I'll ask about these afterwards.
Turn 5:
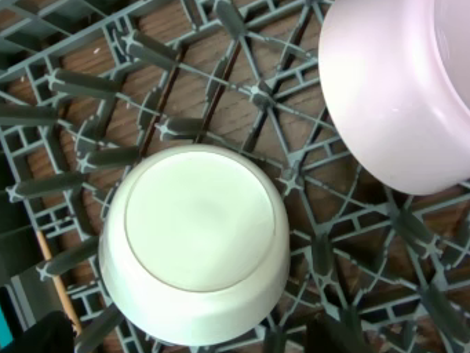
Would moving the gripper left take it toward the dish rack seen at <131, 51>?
Yes
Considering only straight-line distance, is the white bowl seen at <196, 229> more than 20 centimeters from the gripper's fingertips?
No
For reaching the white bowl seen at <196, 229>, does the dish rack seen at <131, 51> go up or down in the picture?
down
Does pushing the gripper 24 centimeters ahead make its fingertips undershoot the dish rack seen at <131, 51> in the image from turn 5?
No
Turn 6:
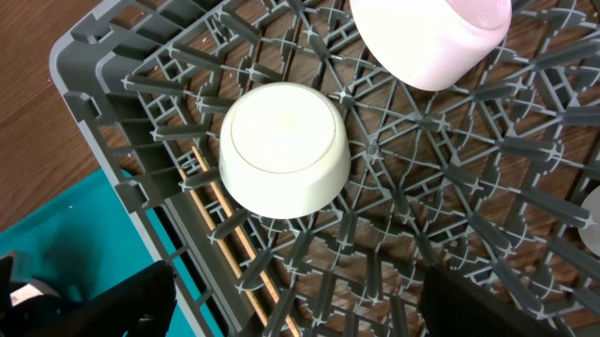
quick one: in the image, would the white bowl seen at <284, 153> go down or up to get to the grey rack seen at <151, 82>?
up
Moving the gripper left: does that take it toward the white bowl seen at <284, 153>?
Yes
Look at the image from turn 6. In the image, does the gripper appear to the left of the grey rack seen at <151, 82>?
No
